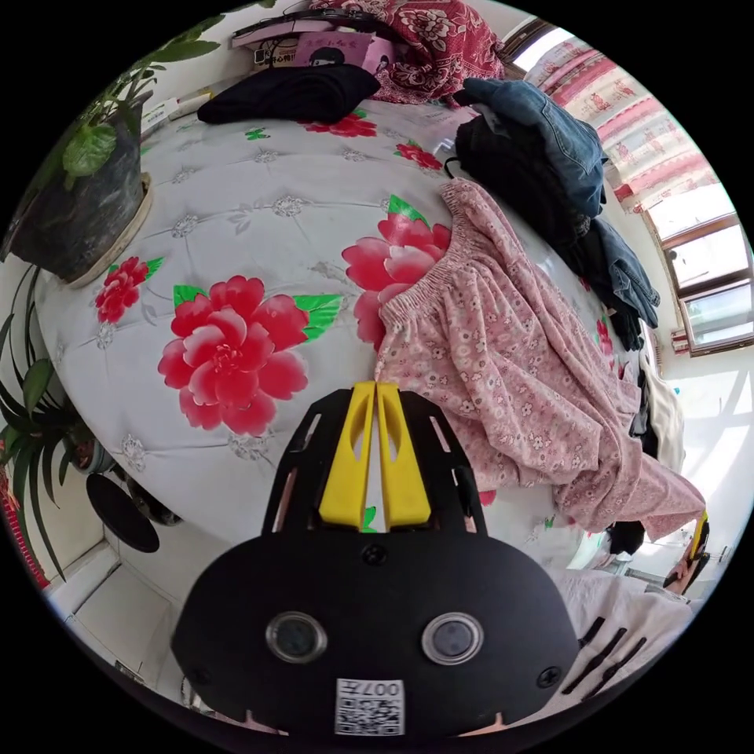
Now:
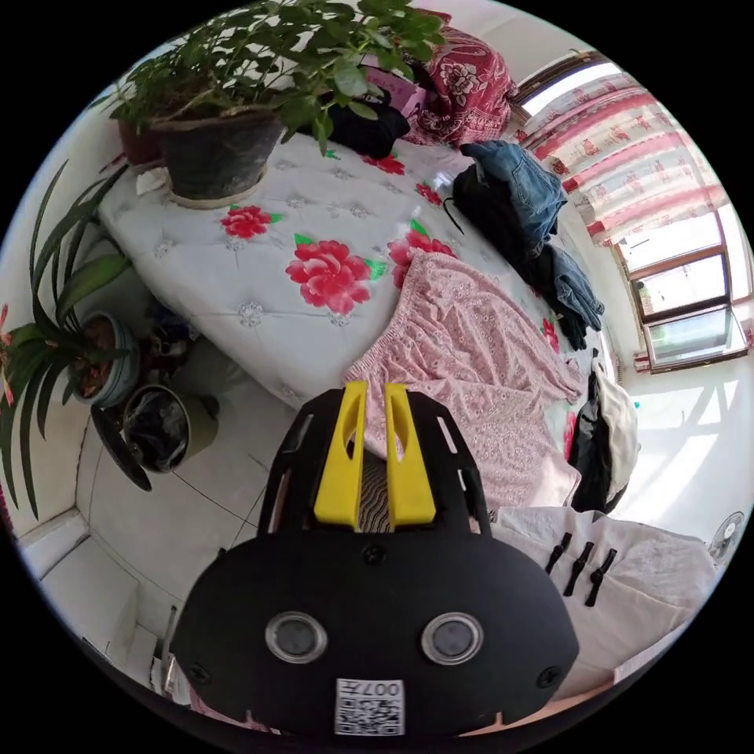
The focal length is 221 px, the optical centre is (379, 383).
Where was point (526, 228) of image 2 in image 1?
[575, 196]
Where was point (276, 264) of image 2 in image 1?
[148, 357]
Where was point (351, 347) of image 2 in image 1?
hidden
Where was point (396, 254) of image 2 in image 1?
[362, 270]
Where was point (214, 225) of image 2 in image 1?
[90, 310]
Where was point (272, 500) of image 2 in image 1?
on the gripper
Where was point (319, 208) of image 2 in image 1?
[218, 222]
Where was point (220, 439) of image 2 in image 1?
hidden
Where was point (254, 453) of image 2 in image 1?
hidden
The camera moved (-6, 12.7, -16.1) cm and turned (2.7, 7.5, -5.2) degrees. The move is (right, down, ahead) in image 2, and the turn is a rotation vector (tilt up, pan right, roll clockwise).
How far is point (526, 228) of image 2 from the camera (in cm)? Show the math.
Match in image 1: (575, 196)
Lens distortion: too large to triangulate
Depth ≈ 39.5 cm
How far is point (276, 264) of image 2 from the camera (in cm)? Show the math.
Match in image 1: (148, 357)
Lens distortion: too large to triangulate
Depth ≈ 25.4 cm
